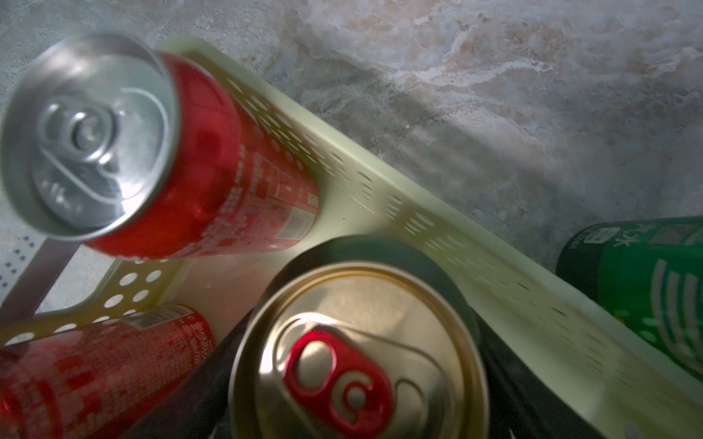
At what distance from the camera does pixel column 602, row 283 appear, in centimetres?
About 11.7 cm.

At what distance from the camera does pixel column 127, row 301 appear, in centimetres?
About 15.2 cm.

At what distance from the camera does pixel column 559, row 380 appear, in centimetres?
About 14.5 cm.

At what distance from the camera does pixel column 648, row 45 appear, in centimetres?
About 17.2 cm.

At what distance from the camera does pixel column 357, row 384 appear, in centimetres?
About 6.2 cm.

